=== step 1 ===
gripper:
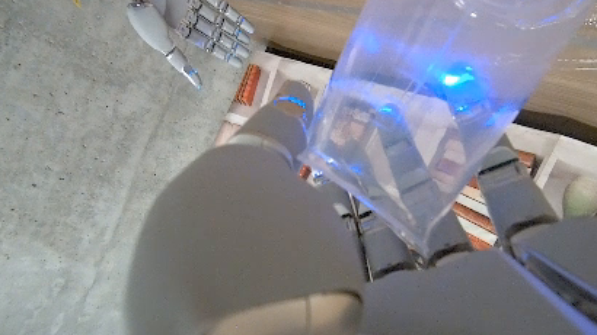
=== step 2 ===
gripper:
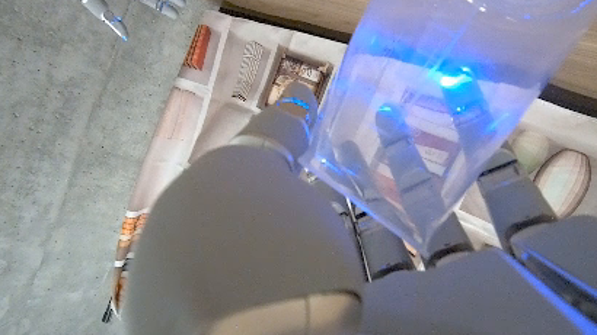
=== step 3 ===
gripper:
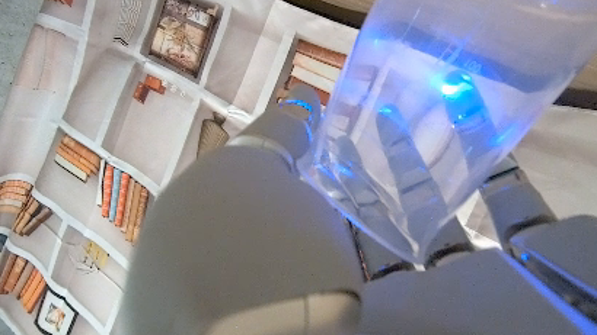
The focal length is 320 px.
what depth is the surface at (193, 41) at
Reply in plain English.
The z-distance from the camera to the surface at (193, 41) is 0.651 metres.
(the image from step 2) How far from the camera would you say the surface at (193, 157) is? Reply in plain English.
The camera's distance to the surface at (193, 157) comes out to 0.896 metres.
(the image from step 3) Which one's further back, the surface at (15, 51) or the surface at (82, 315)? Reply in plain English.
Of the pair the surface at (15, 51) and the surface at (82, 315), the one farther out is the surface at (15, 51).
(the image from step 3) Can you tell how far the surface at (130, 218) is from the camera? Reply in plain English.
The distance between the lens and the surface at (130, 218) is 0.674 metres.
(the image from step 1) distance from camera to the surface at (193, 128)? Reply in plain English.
Judging by eye, the surface at (193, 128) is 1.074 metres from the camera.
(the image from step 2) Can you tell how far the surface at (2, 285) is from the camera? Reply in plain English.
Seen from the camera, the surface at (2, 285) lies at a depth of 0.906 metres.
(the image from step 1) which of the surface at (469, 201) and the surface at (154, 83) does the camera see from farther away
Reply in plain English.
Out of the surface at (469, 201) and the surface at (154, 83), the one further from the camera is the surface at (154, 83).
